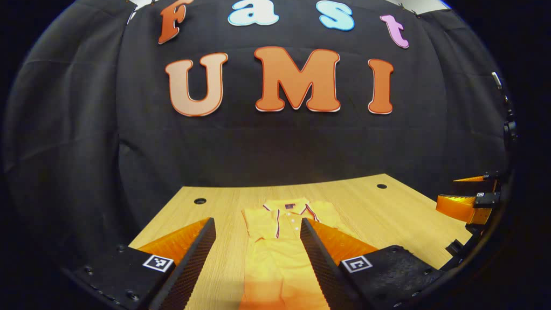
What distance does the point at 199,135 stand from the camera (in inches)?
28.96

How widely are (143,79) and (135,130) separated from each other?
304 millimetres

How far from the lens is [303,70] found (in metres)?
0.655

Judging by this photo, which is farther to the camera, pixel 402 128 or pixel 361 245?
pixel 402 128

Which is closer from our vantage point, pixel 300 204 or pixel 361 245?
pixel 361 245

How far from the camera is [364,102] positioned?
0.722 m

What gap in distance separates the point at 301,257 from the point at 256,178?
1.697ft

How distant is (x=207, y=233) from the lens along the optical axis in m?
0.119

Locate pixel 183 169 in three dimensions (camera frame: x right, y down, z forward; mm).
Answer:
(-462, 89, 782)

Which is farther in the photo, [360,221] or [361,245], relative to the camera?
[360,221]

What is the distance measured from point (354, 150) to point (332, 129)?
17.5cm

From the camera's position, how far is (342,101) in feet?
2.364

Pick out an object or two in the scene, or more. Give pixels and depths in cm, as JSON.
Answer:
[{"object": "table", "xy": [387, 213], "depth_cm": 49.6}]

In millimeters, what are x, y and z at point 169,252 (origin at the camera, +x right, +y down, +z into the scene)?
(-66, 74, 80)

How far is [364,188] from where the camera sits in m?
0.716

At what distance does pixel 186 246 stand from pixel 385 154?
37.83 inches

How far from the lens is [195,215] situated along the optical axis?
563mm

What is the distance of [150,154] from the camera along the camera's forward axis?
2.300ft
